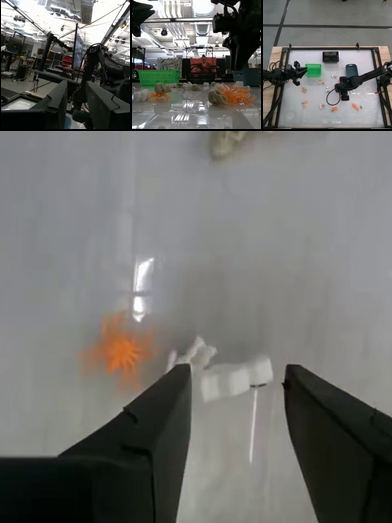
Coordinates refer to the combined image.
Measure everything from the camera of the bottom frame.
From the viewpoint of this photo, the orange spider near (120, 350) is 15.5 cm away.
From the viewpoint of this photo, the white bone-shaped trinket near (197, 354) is 15.2 cm away.
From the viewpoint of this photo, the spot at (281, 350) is 15.8 cm away.
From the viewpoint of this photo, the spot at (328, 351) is 15.8 cm away.
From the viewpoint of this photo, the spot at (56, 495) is 3.5 cm away.
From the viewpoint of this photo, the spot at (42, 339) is 15.7 cm away.
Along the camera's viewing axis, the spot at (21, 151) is 14.9 cm out.
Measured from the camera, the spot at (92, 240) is 15.3 cm away.
